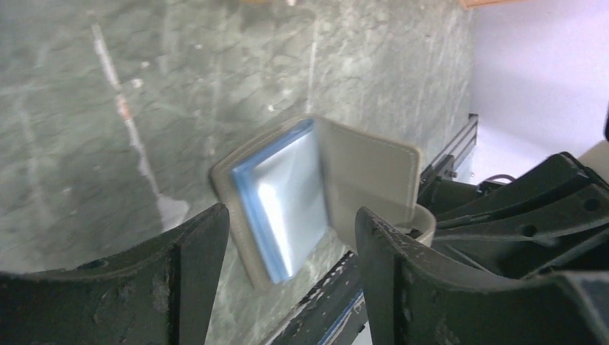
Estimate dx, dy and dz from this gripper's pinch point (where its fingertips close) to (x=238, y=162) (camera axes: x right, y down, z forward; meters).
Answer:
(-0.031, -0.024, 0.030)

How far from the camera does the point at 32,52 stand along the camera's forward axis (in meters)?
0.106

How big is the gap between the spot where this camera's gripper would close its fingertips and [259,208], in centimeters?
4.5

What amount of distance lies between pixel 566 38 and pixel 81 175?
2.278 ft

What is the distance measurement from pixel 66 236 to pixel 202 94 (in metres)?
0.087

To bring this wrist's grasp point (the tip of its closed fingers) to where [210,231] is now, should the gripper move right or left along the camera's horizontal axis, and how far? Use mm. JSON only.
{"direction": "left", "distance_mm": 30}

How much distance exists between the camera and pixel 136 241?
146mm

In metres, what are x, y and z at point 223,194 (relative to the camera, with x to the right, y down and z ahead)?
(-0.046, 0.012, 0.179)

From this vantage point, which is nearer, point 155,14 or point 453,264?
point 453,264

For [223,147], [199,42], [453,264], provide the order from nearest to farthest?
[453,264], [199,42], [223,147]

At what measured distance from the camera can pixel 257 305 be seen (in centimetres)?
22.0

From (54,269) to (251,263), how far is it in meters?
0.109

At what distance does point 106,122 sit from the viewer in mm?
127

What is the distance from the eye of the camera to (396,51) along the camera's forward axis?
316mm

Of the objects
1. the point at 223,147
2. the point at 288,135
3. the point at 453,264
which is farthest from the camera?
the point at 288,135

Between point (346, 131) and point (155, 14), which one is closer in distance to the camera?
point (155, 14)

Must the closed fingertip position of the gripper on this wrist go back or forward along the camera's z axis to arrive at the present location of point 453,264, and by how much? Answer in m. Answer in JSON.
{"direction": "back", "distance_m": 0.067}

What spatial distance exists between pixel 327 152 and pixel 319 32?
0.289 ft

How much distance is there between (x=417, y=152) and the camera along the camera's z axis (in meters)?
0.164

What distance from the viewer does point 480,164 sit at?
690 millimetres

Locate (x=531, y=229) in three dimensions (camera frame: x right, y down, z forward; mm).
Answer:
(136, 33, 182)

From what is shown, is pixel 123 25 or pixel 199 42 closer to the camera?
pixel 123 25

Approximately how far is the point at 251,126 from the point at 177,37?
63 mm

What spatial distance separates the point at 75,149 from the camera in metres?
0.121

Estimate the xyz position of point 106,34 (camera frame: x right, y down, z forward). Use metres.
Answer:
(-0.078, -0.056, 0.122)

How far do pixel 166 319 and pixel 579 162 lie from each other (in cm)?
24.3

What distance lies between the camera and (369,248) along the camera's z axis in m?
0.117
